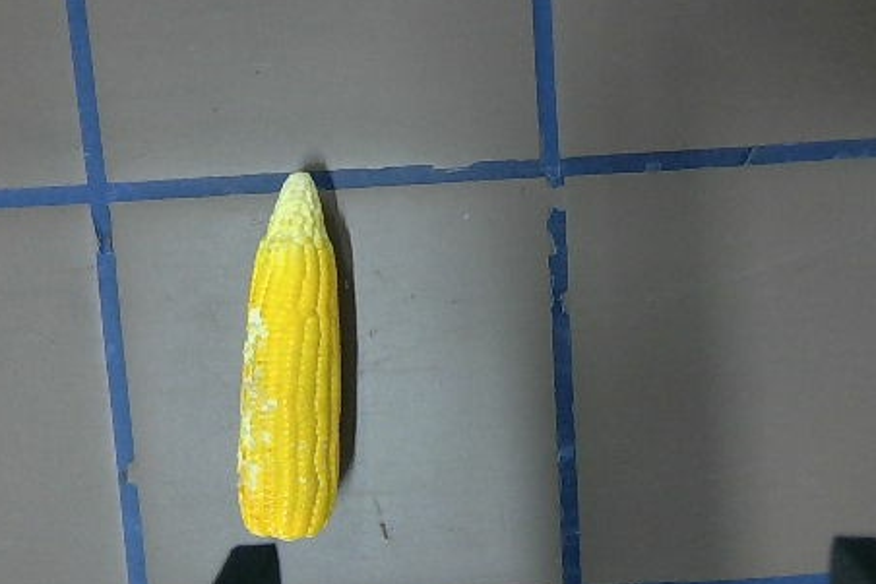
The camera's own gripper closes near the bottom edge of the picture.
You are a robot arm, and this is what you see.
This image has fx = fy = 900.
Lateral offset direction of the corn relative to the TCP: left or right? Left
How far ahead along the tool axis is the corn from the TCP? 27.8 cm
